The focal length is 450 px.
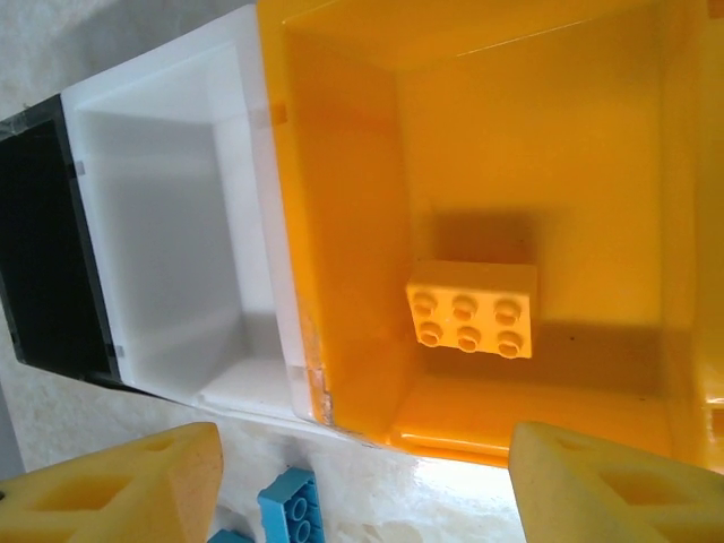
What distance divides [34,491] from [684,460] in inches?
5.90

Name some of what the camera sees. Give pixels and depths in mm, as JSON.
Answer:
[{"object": "yellow brick", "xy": [473, 308], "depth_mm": 166}]

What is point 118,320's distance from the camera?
0.707 feet

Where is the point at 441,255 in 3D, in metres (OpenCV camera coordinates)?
(0.036, -0.010, 0.204)

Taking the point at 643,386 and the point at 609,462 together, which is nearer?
the point at 609,462

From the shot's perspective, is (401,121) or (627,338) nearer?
(627,338)

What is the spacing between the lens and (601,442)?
79mm

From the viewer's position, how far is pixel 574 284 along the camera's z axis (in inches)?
7.04

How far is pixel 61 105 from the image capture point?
0.664 ft

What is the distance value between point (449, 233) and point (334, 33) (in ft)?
0.315

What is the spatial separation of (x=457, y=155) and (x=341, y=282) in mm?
79

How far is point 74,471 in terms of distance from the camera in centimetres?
7.0

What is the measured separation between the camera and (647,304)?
0.167 metres

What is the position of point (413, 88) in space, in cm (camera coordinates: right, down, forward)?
(2.2, -8.2, 19.4)

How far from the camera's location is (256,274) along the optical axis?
26.7 centimetres

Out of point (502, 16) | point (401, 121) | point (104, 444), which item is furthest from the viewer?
point (104, 444)

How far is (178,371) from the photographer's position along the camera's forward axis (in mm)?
239

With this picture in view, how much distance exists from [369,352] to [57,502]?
0.393 feet
